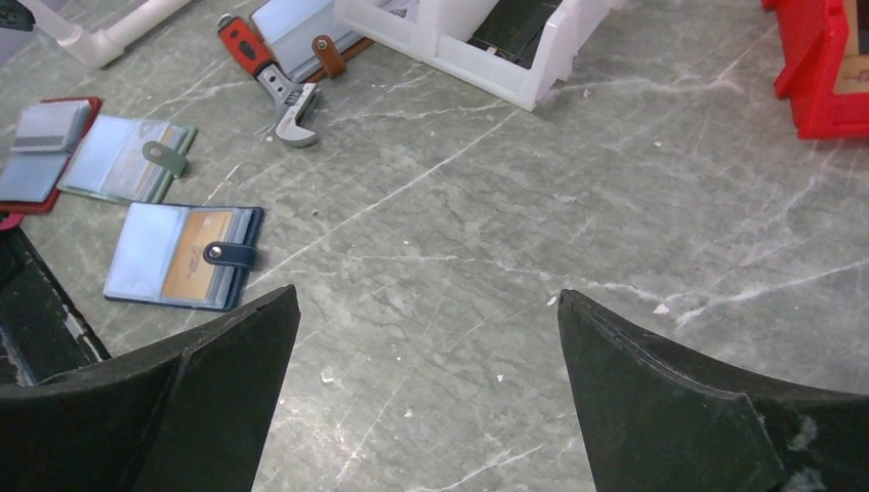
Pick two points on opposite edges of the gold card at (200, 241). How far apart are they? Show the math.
True size ≈ 8.5 cm
Edges: (182, 298), (211, 211)
Apparent size = √((211 - 182)² + (298 - 211)²) = 92 px
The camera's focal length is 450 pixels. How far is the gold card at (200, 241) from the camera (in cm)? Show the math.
Depth = focal length × true size / apparent size = 450 × 8.5 / 92 = 41.6 cm
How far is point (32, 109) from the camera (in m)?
0.561
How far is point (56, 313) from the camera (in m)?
0.450
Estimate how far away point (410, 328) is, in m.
0.351
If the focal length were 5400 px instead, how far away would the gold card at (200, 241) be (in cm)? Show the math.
Depth = focal length × true size / apparent size = 5400 × 8.5 / 92 = 498.9 cm
